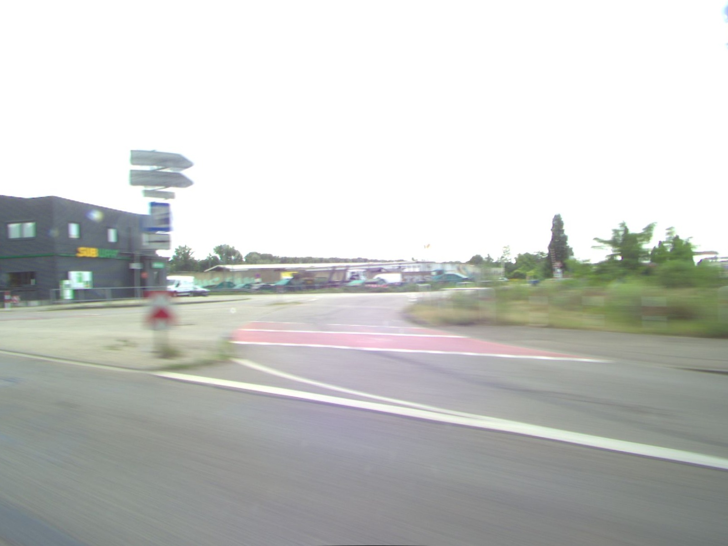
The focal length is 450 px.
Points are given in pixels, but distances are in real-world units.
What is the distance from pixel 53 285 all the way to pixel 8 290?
9.17ft

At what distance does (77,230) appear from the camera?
3363 cm

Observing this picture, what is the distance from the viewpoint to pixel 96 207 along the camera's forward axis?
115 feet

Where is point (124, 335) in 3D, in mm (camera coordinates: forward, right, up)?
(12833, -6832, -1718)

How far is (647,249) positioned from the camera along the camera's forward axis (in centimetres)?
3552

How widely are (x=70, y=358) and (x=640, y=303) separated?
13602 mm

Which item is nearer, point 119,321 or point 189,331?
point 189,331

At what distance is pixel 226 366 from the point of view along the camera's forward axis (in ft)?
25.3

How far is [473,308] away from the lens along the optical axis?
1388 centimetres

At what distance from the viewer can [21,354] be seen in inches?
379

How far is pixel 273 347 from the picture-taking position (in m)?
10.2

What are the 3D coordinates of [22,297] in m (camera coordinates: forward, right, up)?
(29.03, -21.89, -1.53)

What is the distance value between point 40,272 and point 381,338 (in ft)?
102

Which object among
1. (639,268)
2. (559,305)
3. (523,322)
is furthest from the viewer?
(639,268)

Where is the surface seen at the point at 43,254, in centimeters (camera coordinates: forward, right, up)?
(3213, -2269, 123)

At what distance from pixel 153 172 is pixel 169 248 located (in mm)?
1469

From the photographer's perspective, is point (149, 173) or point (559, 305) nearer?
point (149, 173)

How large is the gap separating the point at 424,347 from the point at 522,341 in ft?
8.16

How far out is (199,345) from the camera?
1060 centimetres

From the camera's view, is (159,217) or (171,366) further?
(159,217)

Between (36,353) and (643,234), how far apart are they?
4012 centimetres

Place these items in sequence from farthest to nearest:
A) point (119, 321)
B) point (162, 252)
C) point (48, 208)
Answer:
point (48, 208), point (119, 321), point (162, 252)

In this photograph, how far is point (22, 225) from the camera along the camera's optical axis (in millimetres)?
32671
